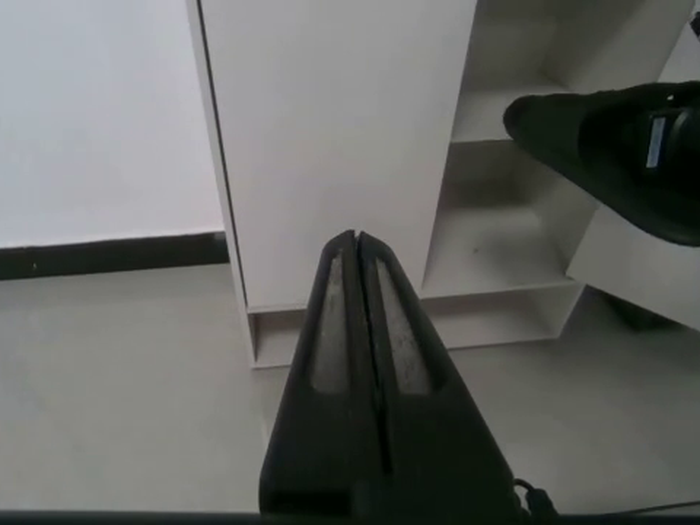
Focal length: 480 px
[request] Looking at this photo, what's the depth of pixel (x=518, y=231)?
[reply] 70.5 centimetres.
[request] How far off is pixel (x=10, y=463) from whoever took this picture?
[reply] 54.6 centimetres.
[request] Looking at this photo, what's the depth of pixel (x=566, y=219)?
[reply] 64.7 centimetres.
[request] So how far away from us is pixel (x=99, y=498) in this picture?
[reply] 52.6 centimetres.
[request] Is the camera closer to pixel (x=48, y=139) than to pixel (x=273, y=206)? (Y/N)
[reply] N.
